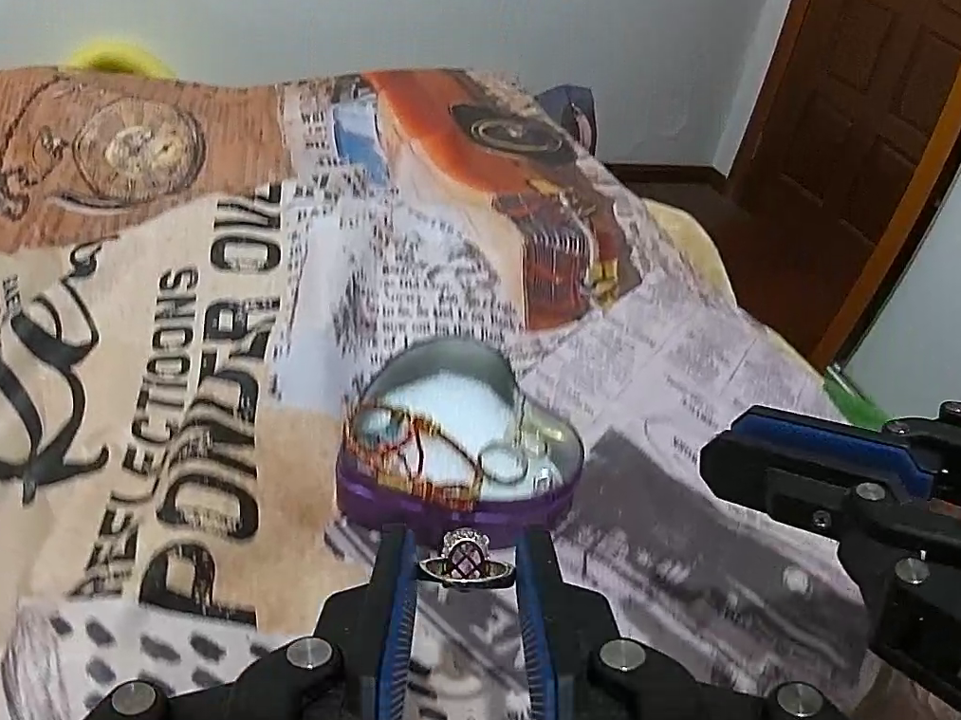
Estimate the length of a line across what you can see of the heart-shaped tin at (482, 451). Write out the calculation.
Actual span ≈ 9.8 cm
Edges: (349, 412), (579, 480)
Span in pixels = sqrt((579 - 349)^2 + (480 - 412)^2) = 240 px
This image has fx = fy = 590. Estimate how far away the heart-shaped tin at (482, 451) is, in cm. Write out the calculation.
Depth = focal length * actual span / span in pixels = 590 * 9.8 / 240 = 24.1 cm
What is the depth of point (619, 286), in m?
0.403
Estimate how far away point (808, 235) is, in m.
1.745
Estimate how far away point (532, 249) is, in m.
0.390
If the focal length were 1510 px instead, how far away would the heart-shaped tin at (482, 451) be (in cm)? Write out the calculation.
Depth = focal length * actual span / span in pixels = 1510 * 9.8 / 240 = 61.7 cm
